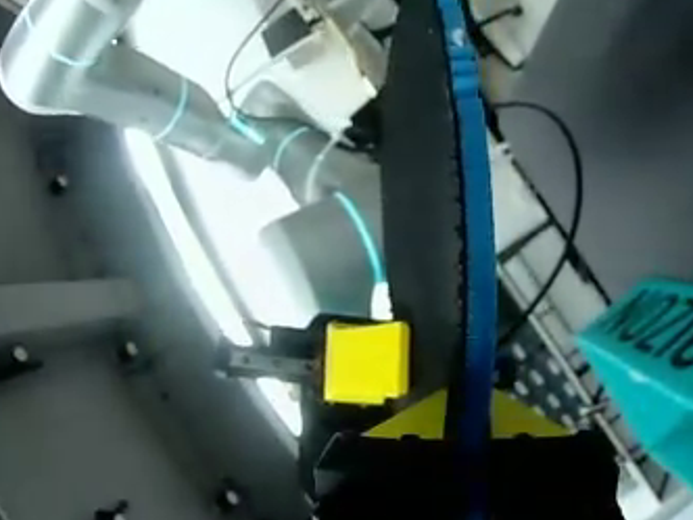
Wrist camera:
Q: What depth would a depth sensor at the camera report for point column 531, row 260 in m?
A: 3.01m
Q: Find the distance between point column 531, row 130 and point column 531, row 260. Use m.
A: 2.54m
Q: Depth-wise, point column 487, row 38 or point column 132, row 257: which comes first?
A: Point column 487, row 38
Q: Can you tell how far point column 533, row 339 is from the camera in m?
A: 2.66m
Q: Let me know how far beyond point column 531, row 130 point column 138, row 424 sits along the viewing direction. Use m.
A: 1.95m
